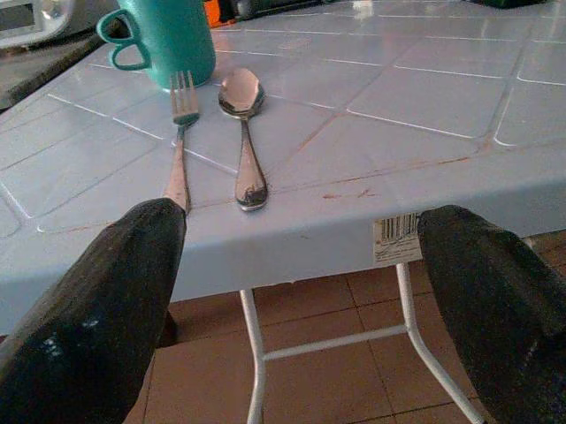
The 3D distance between the spot at pixel column 447, row 30 and the spot at pixel column 65, row 144 comes to 43.0cm.
In the real scene, the spot at pixel column 549, row 289 and the spot at pixel column 478, row 225 are separated by 2.3cm, point to point.
The camera depth at the spot at pixel column 447, row 30 is 42.6cm.
